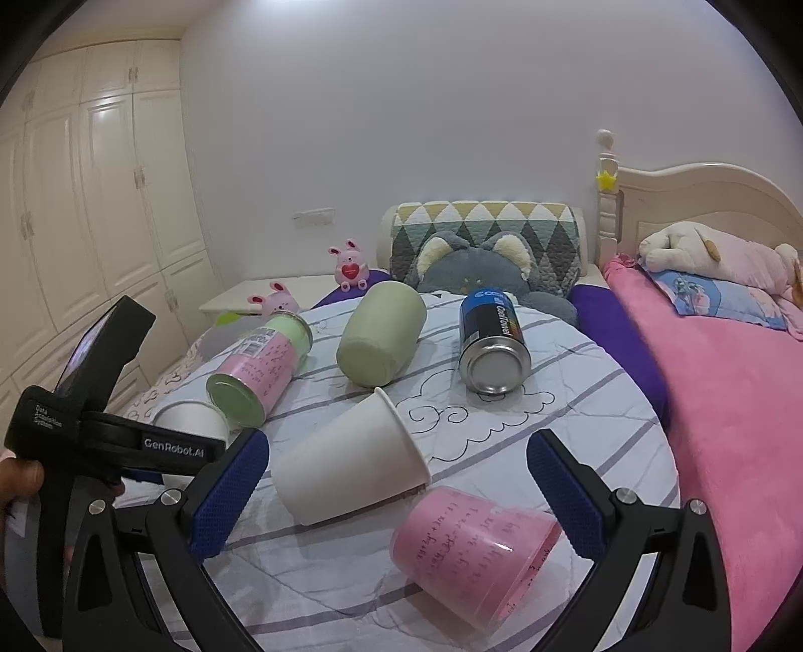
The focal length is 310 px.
If the camera fired its flash, would the pink cup at pixel (472, 553) catch more of that light than the pale green roll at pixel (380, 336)?
A) no B) yes
=> B
If a second camera were placed far out along the first camera's view direction, facing back at it, which object would it see as more distant, the pale green roll or the pink cup at pixel (472, 553)?
A) the pale green roll B) the pink cup
=> B
